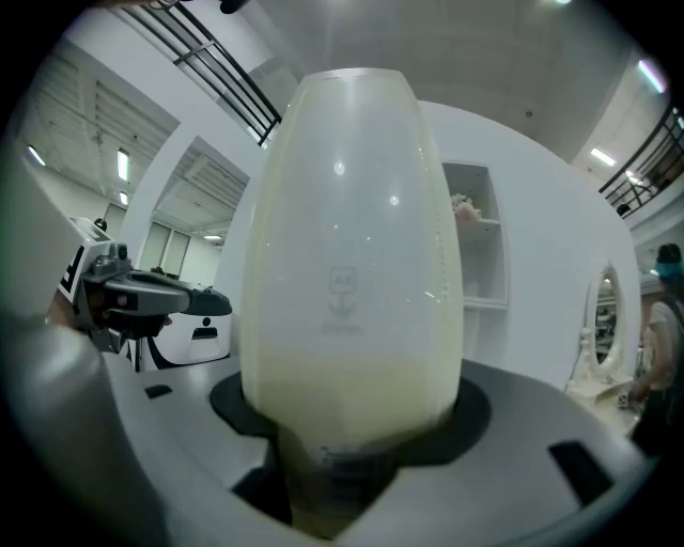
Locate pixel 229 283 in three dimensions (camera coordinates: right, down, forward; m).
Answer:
(-0.961, 0.110, 1.187)

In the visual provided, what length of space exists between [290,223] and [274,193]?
0.02m

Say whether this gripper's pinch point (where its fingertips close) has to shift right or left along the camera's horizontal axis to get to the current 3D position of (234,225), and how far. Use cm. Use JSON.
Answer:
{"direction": "left", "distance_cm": 106.3}

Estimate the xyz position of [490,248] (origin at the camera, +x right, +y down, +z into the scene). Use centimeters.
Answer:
(55.7, -8.5, 48.9)

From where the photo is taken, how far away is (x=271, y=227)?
0.06m

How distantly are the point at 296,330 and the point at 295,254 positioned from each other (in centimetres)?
2.9

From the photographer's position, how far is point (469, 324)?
58.2cm

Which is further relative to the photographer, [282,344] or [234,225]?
[234,225]

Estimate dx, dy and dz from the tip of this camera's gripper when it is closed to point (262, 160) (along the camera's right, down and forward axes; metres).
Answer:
(-0.953, -1.349, 1.463)

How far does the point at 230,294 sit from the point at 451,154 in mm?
1896

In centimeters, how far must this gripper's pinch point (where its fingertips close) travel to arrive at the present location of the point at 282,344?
5.9

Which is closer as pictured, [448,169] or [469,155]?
[448,169]

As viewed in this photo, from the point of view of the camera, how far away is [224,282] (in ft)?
3.98

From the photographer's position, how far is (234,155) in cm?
131.1

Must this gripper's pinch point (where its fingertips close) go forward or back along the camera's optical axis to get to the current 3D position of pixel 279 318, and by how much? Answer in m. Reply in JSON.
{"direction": "back", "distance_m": 0.049}

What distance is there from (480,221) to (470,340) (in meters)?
0.49

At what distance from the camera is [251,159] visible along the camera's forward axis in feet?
4.92

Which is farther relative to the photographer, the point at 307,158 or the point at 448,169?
the point at 448,169

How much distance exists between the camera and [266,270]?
0.199 feet

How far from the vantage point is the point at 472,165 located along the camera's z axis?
505mm

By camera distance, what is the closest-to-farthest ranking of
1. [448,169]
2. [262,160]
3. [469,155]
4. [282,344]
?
[282,344], [448,169], [469,155], [262,160]

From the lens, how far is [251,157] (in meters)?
1.49

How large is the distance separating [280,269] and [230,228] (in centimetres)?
179.8

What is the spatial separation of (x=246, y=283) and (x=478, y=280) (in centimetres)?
79.6

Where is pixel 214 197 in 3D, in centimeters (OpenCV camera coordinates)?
(-215.4, -122.4, 212.3)

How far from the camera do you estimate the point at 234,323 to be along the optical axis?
1047 millimetres

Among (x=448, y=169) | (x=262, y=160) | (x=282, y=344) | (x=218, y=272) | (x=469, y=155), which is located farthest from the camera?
(x=262, y=160)
